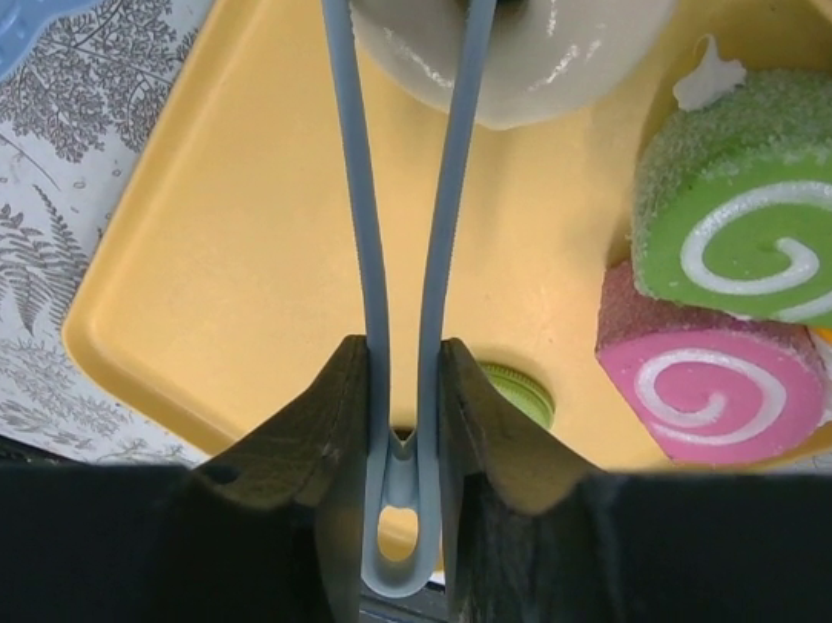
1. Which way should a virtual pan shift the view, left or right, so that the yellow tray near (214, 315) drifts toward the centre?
left
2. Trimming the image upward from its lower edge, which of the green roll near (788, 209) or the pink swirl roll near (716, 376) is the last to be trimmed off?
the green roll
